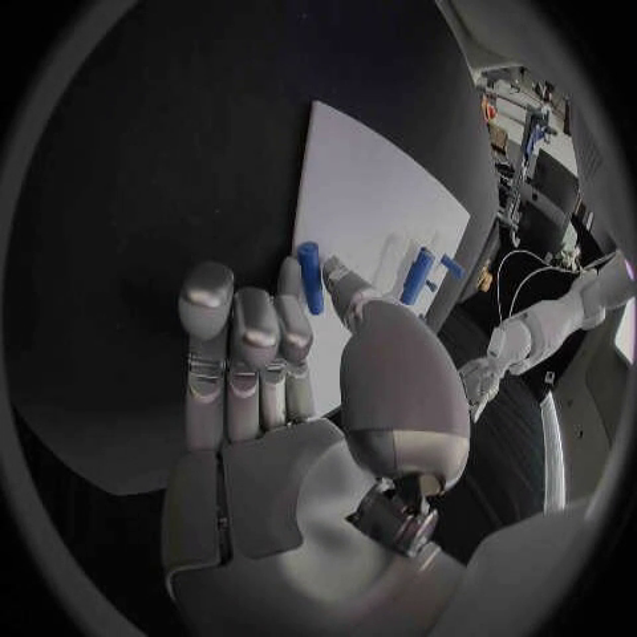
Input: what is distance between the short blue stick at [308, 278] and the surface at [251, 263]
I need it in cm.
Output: I get 4.2 centimetres.
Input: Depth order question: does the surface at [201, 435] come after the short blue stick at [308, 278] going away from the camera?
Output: no
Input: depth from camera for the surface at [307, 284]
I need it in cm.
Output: 13.4 centimetres, roughly.
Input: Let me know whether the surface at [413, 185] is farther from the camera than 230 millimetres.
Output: no
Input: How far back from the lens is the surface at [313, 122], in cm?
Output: 8.2 centimetres.
